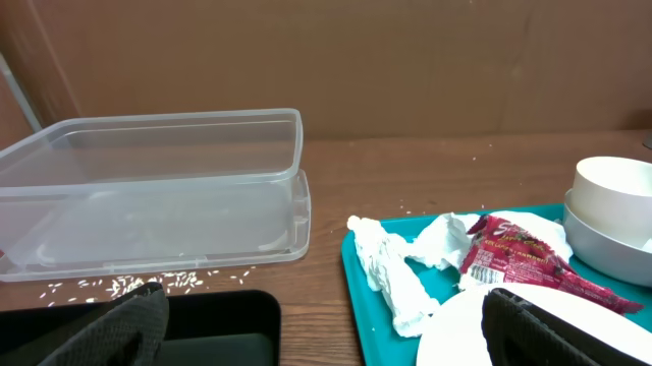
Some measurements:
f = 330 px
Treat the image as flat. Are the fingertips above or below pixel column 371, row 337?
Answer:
above
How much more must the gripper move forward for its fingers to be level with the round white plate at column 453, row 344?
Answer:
9.7cm
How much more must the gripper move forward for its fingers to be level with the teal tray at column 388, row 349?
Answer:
10.2cm
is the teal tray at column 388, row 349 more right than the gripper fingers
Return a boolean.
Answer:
true
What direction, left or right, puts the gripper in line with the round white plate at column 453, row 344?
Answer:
right
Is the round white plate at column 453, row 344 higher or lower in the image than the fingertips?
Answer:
lower
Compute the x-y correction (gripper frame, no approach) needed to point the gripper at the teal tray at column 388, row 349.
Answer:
4.8cm to the right and 15.5cm down
